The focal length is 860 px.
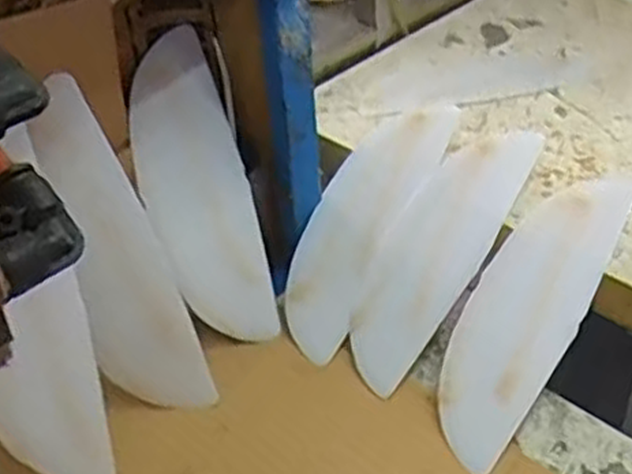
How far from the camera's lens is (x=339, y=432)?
1.783 ft

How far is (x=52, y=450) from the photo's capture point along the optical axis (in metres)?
0.51

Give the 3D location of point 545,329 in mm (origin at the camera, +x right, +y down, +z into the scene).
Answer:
(148, 60, 543)

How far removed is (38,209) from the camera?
0.670 ft

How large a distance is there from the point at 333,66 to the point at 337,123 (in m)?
0.11

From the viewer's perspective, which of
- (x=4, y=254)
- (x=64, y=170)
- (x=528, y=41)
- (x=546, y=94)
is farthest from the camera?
(x=528, y=41)

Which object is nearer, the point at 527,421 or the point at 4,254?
the point at 4,254

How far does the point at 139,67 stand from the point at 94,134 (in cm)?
10.1

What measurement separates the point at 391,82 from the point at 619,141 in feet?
0.67

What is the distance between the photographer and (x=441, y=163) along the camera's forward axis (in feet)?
2.12

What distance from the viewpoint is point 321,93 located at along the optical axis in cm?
74.8

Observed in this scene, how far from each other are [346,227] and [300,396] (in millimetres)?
134

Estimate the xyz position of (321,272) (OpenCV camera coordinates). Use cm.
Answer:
(0.4, 2.6, 62.0)

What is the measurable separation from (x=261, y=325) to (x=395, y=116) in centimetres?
21.0

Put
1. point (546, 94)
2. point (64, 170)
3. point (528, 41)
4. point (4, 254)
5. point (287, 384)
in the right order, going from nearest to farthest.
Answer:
point (4, 254) < point (64, 170) < point (287, 384) < point (546, 94) < point (528, 41)

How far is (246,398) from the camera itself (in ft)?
1.86

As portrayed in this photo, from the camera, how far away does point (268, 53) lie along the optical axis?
560 millimetres

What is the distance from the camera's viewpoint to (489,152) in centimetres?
63.4

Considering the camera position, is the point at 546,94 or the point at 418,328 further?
the point at 546,94

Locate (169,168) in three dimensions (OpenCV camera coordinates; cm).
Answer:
(-9.9, -4.7, 59.4)

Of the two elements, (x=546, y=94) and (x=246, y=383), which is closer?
(x=246, y=383)

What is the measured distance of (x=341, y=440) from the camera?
539mm

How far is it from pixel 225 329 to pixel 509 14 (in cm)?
46.4
